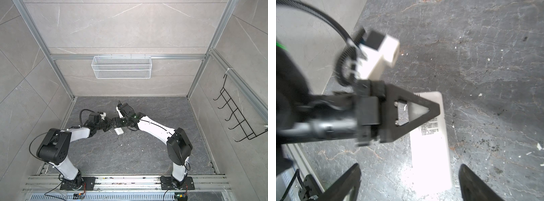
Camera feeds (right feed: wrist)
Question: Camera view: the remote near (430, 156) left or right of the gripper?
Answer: Right

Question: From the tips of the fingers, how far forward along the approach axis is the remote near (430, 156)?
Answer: 4.8 cm

